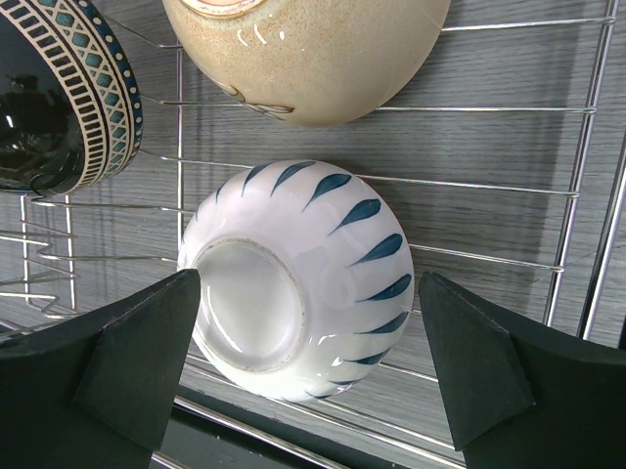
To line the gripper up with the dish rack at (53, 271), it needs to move 23.2 centimetres left.
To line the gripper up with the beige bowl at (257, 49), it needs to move 1.8 centimetres left.
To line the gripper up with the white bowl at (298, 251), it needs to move 0.3 centimetres left.
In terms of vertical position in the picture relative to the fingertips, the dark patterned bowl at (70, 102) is further up.
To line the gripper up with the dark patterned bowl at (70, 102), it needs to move 10.5 centimetres left.
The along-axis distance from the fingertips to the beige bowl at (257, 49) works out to 5.7 centimetres.
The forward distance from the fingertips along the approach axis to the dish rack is 11.0 centimetres.
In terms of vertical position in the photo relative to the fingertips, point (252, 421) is further down.
